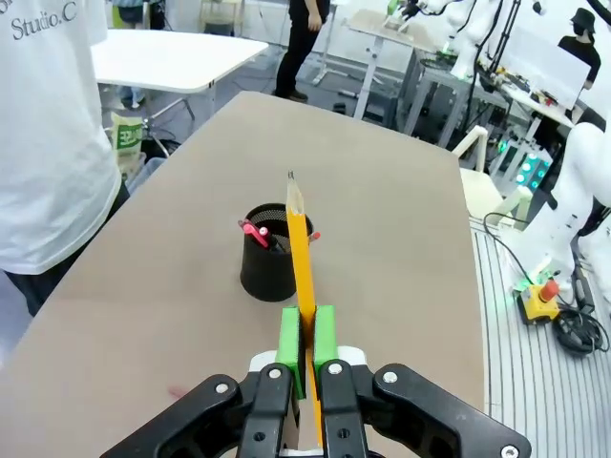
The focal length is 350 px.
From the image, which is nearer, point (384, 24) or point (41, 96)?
point (41, 96)

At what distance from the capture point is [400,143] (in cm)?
82.4

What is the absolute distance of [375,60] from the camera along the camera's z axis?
2.224 meters

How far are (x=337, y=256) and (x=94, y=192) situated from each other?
0.481m

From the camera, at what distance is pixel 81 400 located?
302 mm

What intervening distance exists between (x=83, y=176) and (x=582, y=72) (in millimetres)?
2779

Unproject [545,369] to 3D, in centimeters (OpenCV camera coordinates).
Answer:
(51.8, 29.2, 58.6)

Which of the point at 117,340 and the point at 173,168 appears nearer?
the point at 117,340

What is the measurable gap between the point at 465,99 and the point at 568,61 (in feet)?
2.901

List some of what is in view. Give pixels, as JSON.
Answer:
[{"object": "black mesh pen holder", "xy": [272, 262]}]

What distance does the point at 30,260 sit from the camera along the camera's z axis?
0.491 metres

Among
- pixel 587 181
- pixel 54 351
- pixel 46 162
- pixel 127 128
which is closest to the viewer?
pixel 54 351

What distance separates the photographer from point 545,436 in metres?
0.476

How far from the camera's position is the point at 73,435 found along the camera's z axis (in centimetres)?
27.1

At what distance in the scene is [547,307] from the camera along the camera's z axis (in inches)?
24.74

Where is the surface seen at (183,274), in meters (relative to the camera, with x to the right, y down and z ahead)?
(-0.168, 0.053, 0.452)

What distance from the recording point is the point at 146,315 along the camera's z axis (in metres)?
0.398

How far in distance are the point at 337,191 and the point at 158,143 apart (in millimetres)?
1957
